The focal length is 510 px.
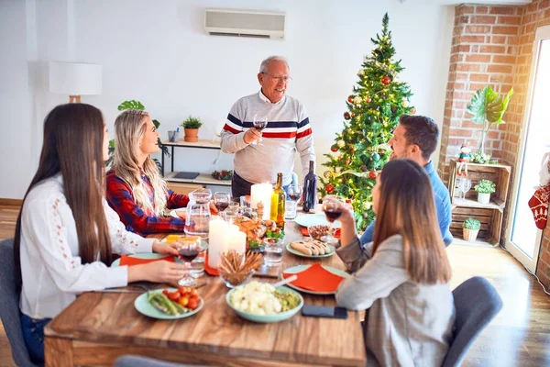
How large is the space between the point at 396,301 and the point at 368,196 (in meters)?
2.83

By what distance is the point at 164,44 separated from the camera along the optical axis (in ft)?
17.0

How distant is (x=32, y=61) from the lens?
5.12 m

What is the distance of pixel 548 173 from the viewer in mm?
3795

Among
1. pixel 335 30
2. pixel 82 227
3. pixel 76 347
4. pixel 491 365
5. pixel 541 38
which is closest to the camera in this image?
pixel 76 347

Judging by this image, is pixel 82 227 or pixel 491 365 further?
pixel 491 365

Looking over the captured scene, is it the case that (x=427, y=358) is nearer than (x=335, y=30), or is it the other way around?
(x=427, y=358)

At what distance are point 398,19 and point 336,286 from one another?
12.9 feet

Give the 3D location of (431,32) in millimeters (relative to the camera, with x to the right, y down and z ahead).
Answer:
(1542, -1488, 4984)

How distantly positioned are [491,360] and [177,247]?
200cm

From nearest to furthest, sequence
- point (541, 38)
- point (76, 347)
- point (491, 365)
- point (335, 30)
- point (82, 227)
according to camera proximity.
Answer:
point (76, 347) → point (82, 227) → point (491, 365) → point (541, 38) → point (335, 30)

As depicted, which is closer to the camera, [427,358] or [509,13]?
[427,358]

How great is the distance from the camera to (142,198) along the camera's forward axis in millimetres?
2357

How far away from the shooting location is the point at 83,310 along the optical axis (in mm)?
1460

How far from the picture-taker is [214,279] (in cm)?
173

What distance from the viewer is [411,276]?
1.52 m

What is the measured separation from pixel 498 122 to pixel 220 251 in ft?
11.9

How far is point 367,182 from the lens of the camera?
433 centimetres

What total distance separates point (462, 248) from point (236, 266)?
362 cm

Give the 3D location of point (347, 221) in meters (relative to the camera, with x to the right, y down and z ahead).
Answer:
(0.28, 0.15, 1.94)

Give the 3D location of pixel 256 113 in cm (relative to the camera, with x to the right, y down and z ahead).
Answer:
(-13, -47, 338)

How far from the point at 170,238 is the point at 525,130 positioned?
12.0 ft

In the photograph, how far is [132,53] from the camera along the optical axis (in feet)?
17.1
